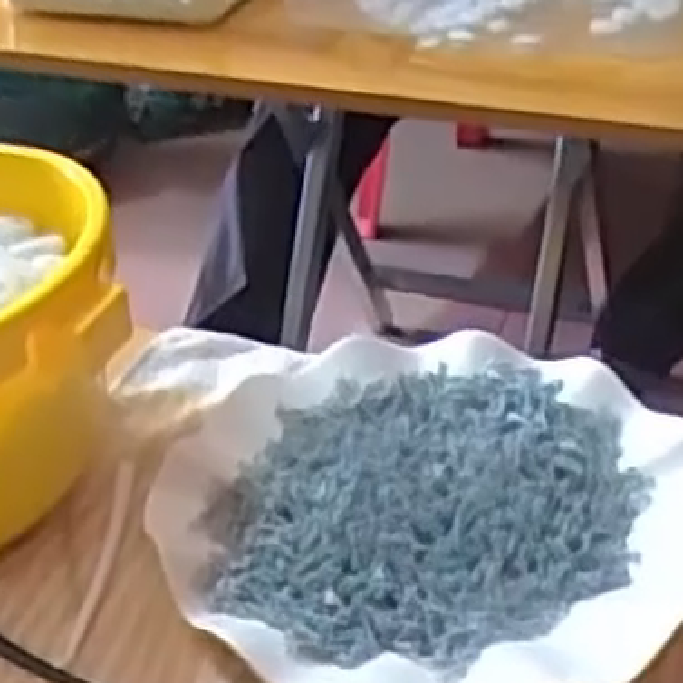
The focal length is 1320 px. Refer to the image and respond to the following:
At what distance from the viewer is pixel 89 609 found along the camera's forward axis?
440 millimetres

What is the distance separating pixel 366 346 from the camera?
51.6 cm

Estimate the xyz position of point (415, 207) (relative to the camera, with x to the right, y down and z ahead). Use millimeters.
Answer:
(97, -175, 1719)

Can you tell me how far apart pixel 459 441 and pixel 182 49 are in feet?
1.643

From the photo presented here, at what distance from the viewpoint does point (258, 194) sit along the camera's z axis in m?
1.358

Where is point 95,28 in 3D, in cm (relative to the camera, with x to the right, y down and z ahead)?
(-17.4, -22.1, 91.7)

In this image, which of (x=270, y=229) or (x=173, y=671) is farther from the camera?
(x=270, y=229)

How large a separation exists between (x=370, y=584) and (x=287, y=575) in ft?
0.088

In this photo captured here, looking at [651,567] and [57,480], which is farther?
[57,480]

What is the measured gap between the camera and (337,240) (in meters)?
1.432

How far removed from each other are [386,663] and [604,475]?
0.376 feet

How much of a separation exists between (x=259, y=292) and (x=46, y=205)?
3.180 ft

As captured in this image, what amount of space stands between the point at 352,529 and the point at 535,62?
49.1cm

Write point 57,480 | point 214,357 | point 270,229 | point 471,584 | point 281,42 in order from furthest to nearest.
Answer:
point 270,229 > point 281,42 > point 214,357 > point 57,480 > point 471,584

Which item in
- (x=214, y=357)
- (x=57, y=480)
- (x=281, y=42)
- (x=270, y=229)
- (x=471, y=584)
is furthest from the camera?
(x=270, y=229)

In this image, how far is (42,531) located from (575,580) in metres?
0.184

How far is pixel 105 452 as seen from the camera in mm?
506

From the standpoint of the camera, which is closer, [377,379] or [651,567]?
[651,567]

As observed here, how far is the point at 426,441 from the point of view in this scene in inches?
18.84

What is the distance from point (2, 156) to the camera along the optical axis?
1.643 feet

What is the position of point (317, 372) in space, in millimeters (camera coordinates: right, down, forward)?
(-9, 12, 517)

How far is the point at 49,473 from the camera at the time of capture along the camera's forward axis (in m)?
0.477

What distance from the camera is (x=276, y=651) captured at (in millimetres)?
396
